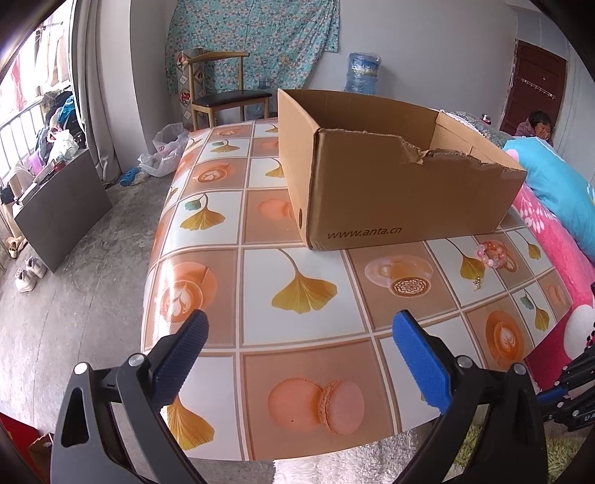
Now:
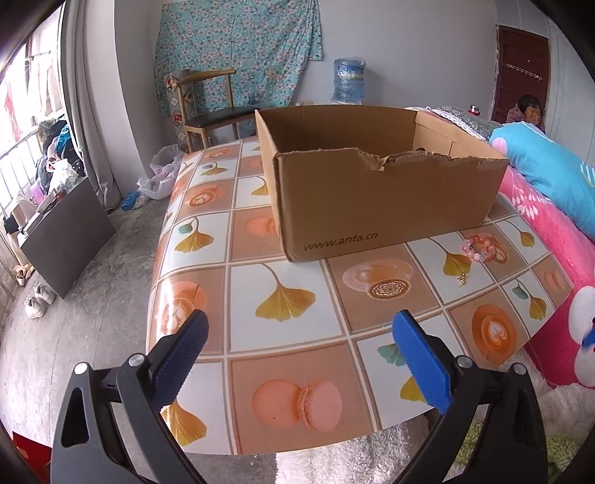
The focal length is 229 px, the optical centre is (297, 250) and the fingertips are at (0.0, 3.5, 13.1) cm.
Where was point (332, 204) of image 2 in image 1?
[365, 191]
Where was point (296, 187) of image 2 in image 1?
[333, 168]
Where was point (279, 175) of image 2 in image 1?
[318, 152]
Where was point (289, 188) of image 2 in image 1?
[325, 168]
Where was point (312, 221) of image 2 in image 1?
[342, 207]
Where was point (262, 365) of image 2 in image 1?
[279, 361]
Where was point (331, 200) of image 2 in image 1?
[365, 187]
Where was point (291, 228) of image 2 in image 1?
[319, 213]
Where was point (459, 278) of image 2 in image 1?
[475, 282]
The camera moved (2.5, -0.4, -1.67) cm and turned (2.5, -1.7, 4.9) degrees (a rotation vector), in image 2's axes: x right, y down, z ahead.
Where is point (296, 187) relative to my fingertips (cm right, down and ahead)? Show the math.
In image 1: (333, 168)
Lens distortion: small
With the camera's turn undone = (333, 168) rotated by (-2.5, 1.7, -4.9) degrees = (333, 176)
Shift in x = 333 − 296 = 37 px
Pixels from centre = 333 − 297 = 36 px
Depth = (focal length × move right − pixels from centre × move ahead) / shift = (229 × 2.5 − 36 × (-1.67)) / 37 = (572.5 − (-60.12)) / 37 = 632.62 / 37 = 17.1 cm
Right of the camera ≈ -0.1 cm
Down from the camera ≈ -4.9 cm
From the fingertips = (right, down, depth) − fingertips = (-0.1, -4.9, 17.1) − (0.0, 3.5, 13.1) = (-0.1, -8.4, 4.0) cm
Would closing now pinch that exact spot? no
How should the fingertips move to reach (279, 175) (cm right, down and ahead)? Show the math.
In image 1: (318, 152)
Lens distortion: small
With the camera's turn undone = (318, 152) rotated by (-2.5, 1.7, -4.9) degrees = (317, 162)
Shift in x = 317 − 279 = 38 px
Pixels from centre = 317 − 297 = 20 px
Depth = (focal length × move right − pixels from centre × move ahead) / shift = (229 × 2.5 − 20 × (-1.67)) / 38 = (572.5 − (-33.4)) / 38 = 605.9 / 38 = 15.9 cm
Right of the camera ≈ -1.3 cm
Down from the camera ≈ -5.5 cm
From the fingertips = (right, down, depth) − fingertips = (-1.3, -5.5, 15.9) − (0.0, 3.5, 13.1) = (-1.3, -9.0, 2.8) cm
Would closing now pinch that exact spot? no
